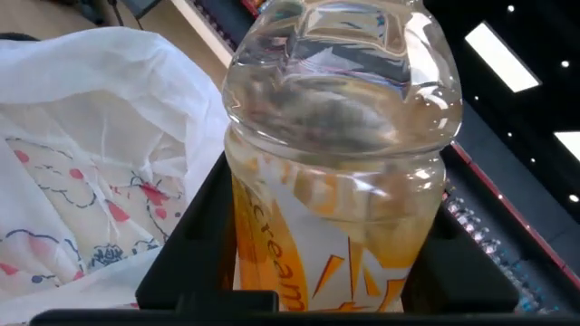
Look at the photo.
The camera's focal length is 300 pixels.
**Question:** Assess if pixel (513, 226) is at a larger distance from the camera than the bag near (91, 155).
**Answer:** yes

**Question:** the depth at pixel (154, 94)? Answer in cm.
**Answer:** The depth of pixel (154, 94) is 39.3 cm.

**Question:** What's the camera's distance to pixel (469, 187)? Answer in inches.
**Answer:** Seen from the camera, pixel (469, 187) lies at a depth of 70.6 in.

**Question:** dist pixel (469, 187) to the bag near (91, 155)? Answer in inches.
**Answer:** The 3D distance between pixel (469, 187) and the bag near (91, 155) comes to 77.8 in.

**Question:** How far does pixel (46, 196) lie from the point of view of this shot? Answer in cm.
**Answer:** Pixel (46, 196) appears at a camera distance of 25.7 cm.

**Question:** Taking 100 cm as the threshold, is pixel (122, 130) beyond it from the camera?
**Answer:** no

